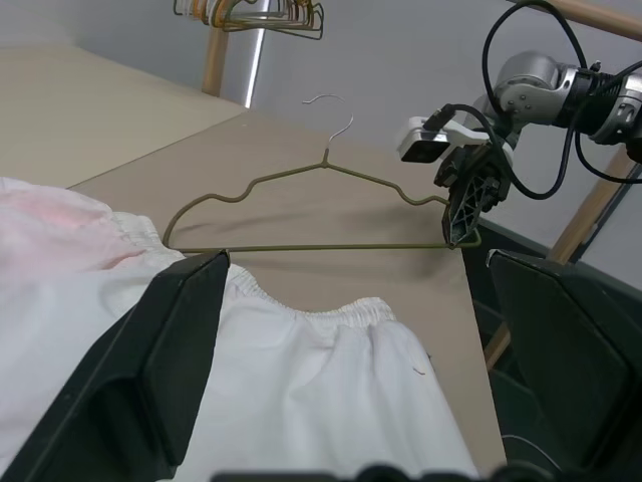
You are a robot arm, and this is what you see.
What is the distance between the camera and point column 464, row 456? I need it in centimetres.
20 centimetres
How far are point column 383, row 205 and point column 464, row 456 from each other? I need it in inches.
14 inches
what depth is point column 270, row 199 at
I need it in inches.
18 inches
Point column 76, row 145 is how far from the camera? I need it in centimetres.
44 centimetres
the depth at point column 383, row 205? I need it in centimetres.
52 centimetres
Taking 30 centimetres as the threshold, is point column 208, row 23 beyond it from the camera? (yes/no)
Yes
